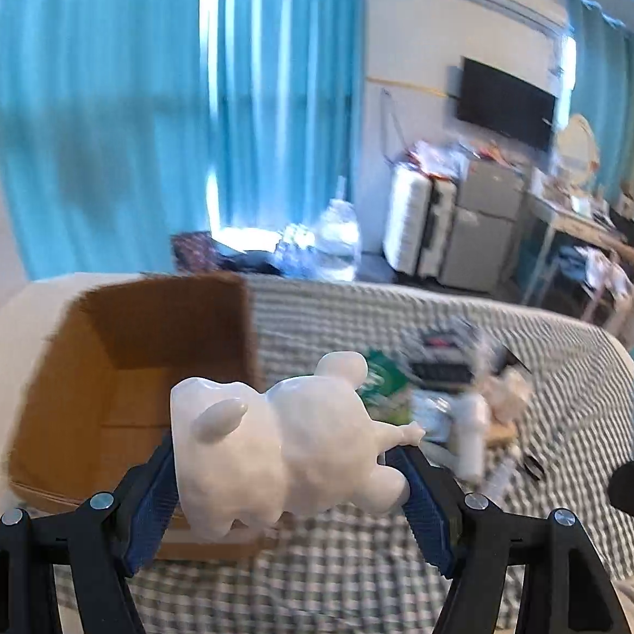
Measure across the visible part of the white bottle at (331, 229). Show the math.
Real span ≈ 21.2 cm
Opposite edges: (315, 229), (359, 229)
Apparent span = 359 - 315 = 44 px
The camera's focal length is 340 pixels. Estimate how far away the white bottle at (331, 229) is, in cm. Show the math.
Depth = focal length · real span / apparent span = 340 · 21.2 / 44 = 163.8 cm
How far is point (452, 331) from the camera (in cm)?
38.3
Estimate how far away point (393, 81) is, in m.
1.356
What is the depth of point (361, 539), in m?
0.292
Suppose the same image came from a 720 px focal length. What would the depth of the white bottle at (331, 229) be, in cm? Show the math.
Depth = focal length · real span / apparent span = 720 · 21.2 / 44 = 346.9 cm
